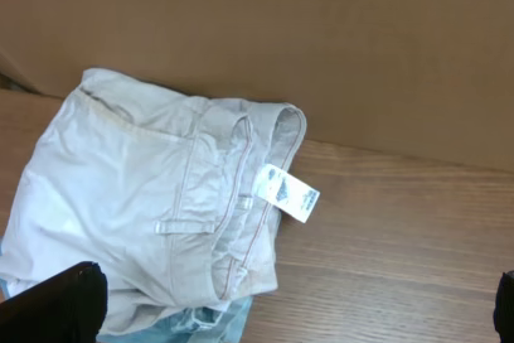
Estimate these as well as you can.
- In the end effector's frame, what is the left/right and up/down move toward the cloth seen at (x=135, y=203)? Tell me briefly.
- Shift 16.6cm to the left and 15.9cm down.
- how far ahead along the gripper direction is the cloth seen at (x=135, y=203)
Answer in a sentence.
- The remaining forward travel before the fingers are even with the cloth seen at (x=135, y=203) is 26.1cm.
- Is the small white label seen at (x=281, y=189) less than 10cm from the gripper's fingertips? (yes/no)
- no
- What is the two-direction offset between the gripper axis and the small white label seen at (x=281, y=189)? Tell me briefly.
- The gripper should go 2.4cm to the left and 16.6cm down.
